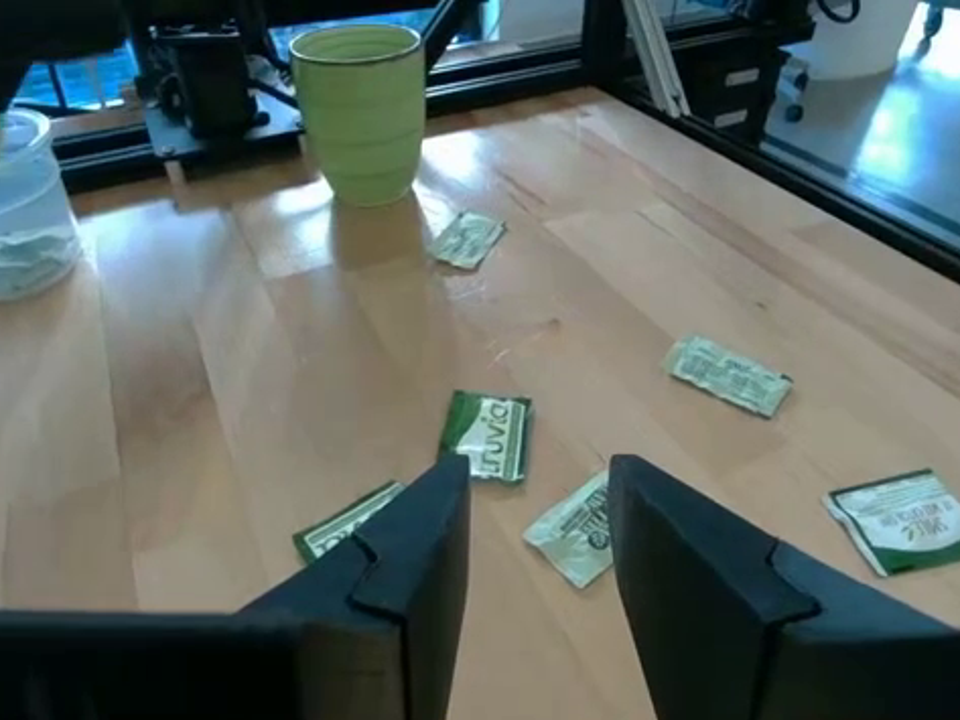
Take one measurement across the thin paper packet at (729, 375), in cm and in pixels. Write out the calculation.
Real size ≈ 6.0 cm
Opposite edges: (671, 349), (782, 400)
Size in the image = √((782 - 671)² + (400 - 349)²) = 122 px
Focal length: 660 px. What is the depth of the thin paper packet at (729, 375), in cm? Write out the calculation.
Distance = focal length × real size / size in the image = 660 × 6.0 / 122 = 32.5 cm
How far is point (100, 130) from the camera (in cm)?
54.7
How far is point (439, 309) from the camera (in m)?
0.387
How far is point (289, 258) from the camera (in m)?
0.431
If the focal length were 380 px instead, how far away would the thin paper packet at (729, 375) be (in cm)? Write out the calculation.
Distance = focal length × real size / size in the image = 380 × 6.0 / 122 = 18.7 cm
